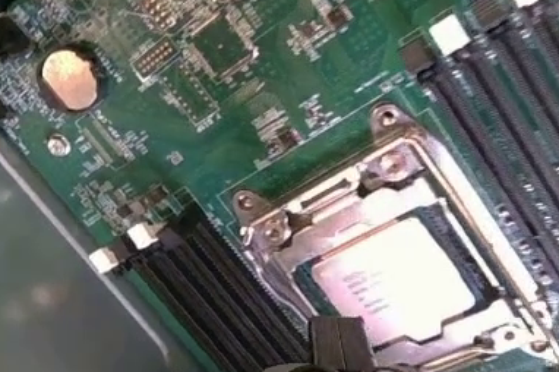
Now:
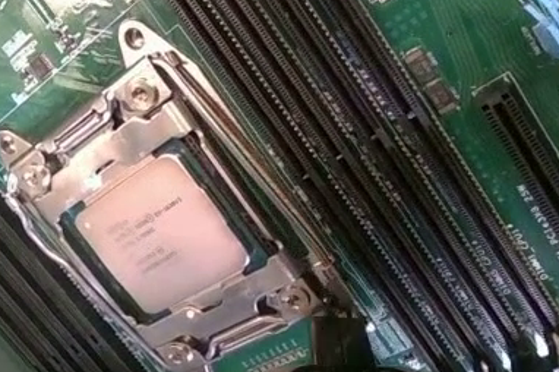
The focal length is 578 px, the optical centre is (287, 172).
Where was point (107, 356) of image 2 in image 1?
out of view
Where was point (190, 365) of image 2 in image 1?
out of view
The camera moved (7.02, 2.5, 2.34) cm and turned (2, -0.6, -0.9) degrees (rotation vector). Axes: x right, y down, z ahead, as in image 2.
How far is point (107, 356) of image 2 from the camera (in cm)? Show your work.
Same point in image 1: out of view, so can't triangulate
Estimated depth ≈ 18.9 cm
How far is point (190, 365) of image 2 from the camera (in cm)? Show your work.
Same point in image 1: out of view, so can't triangulate
Estimated depth ≈ 18.1 cm
